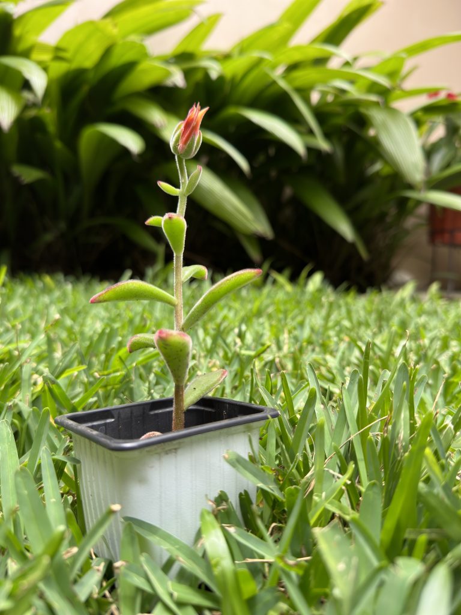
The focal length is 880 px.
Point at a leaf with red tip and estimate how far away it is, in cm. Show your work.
Position in the image: (133, 293)
Edges: (92, 297), (172, 295)
Apparent span = √((172 − 92)² + (297 − 295)²) = 80 px
True span ≈ 3.1 cm
Distance = focal length × true span ÷ apparent span = 880 × 3.1 ÷ 80 = 34.1 cm
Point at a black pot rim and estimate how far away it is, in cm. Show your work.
Position in the image: (165, 437)
Edges: (58, 424), (278, 413)
Apparent span = √((278 − 58)² + (424 − 413)²) = 220 px
True span ≈ 8.3 cm
Distance = focal length × true span ÷ apparent span = 880 × 8.3 ÷ 220 = 33.2 cm
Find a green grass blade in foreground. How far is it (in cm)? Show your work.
Position in the image: (406, 493)
Edges: (388, 555), (428, 412)
Apparent span = √((428 − 388)² + (555 − 412)²) = 148 px
True span ≈ 5.3 cm
Distance = focal length × true span ÷ apparent span = 880 × 5.3 ÷ 148 = 31.5 cm
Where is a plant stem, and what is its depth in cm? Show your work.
Position in the image: (179, 290)
Edges: (176, 429), (181, 158)
Apparent span = √((181 − 176)² + (429 − 158)²) = 271 px
True span ≈ 10.8 cm
Distance = focal length × true span ÷ apparent span = 880 × 10.8 ÷ 271 = 35.1 cm
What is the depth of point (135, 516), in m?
0.323
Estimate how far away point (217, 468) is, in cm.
34.3
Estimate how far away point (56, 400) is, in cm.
47.3
